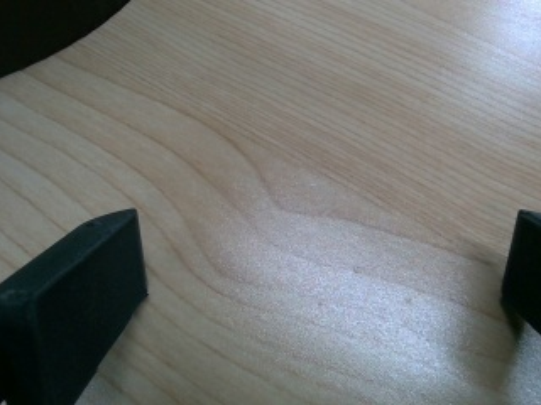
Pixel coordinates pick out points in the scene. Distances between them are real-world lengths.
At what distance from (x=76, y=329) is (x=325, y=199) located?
0.070m

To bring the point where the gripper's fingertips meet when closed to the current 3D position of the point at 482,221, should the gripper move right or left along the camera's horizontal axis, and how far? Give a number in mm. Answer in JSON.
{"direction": "right", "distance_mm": 46}

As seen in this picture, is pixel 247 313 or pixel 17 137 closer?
pixel 247 313

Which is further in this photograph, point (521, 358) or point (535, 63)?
point (535, 63)

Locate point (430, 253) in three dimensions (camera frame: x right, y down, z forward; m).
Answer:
(0.044, 0.014, 0.100)

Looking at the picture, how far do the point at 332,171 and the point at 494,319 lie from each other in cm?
5.9

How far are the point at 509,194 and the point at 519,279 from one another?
0.128 ft

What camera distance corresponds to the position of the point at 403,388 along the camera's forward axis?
8.6 cm

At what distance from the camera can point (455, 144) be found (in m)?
0.114

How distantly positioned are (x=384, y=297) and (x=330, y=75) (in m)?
0.079

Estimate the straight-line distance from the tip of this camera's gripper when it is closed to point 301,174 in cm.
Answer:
1.6

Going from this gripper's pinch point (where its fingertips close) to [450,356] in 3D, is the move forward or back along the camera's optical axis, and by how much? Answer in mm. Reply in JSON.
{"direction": "back", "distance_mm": 24}

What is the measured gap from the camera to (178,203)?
0.363ft

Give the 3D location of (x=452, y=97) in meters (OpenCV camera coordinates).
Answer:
(0.063, -0.036, 0.123)

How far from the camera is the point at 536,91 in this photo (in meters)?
0.122

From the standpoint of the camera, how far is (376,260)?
0.100 meters

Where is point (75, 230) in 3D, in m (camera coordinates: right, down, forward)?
(-0.038, 0.005, 0.074)

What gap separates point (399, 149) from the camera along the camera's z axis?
0.377ft

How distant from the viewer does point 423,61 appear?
0.130 metres

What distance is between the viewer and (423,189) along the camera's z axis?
0.108 metres

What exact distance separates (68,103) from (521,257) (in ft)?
0.467

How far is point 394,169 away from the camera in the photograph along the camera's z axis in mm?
112

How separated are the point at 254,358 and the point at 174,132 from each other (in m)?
0.074

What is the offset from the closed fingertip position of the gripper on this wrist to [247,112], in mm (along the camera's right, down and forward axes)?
(-22, -37, 12)

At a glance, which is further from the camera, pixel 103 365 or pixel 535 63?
pixel 535 63
